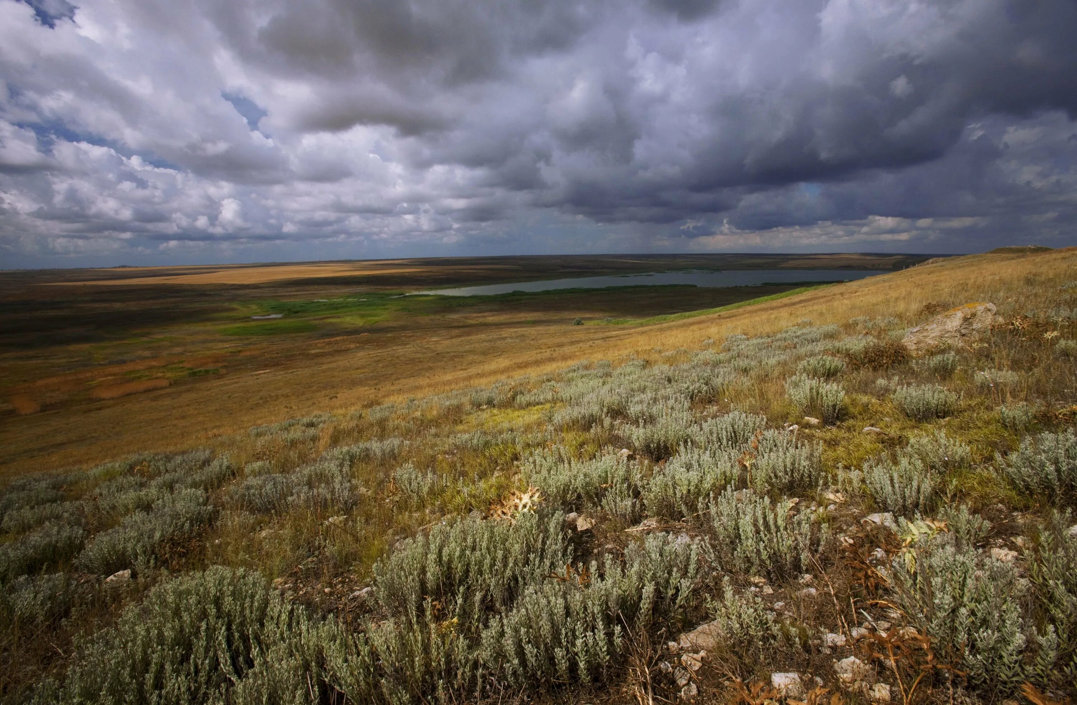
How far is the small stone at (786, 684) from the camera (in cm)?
185.6
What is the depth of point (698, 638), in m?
2.209
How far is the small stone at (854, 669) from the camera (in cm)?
188.8
